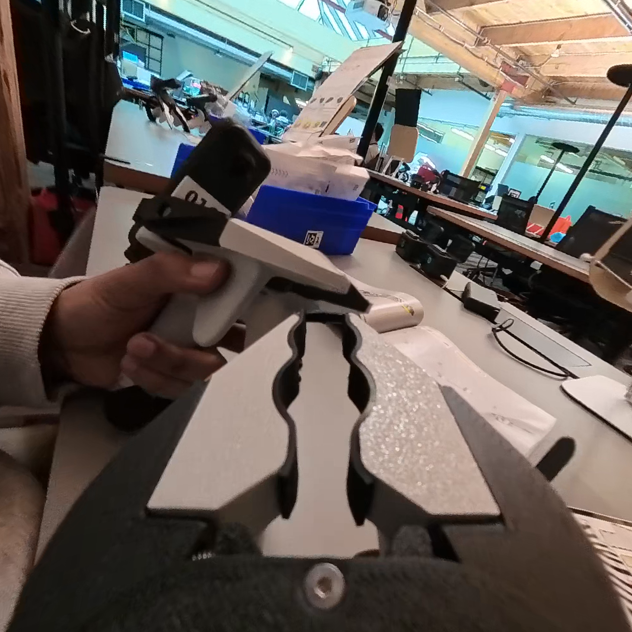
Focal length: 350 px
How far into the scene is the spot at [452, 484], counting from the camera?
=> ~0.065m
camera to the spot at [83, 531] distance pls
=> ~0.058m
For this image, is the spot at [7, 296] less than 0.3m away from the camera?
=> yes
please estimate depth for the spot at [623, 198]
=> ~4.931m
Okay, the spot at [521, 343] versus the spot at [430, 208]: which one's closer to the camera?
=> the spot at [521, 343]
From this vantage point, how far off is the spot at [583, 360]?
=> ~0.558m
How far apart are the spot at [430, 208] and the spot at [452, 484] in real space, point to point?
=> ~2.546m
